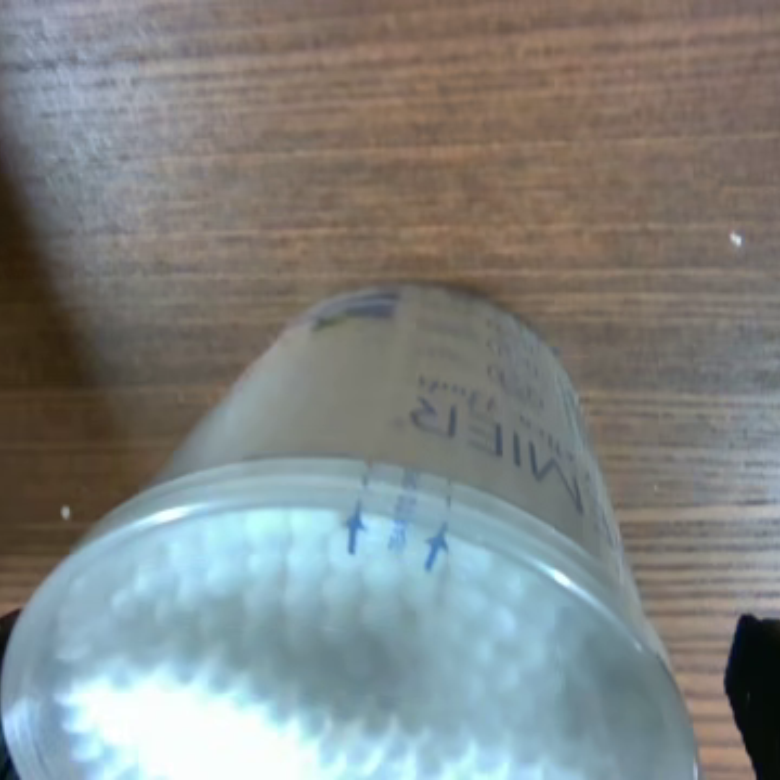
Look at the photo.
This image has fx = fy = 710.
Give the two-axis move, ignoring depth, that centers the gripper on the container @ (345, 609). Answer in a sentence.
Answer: Move 0.006 m left and 0.024 m up.
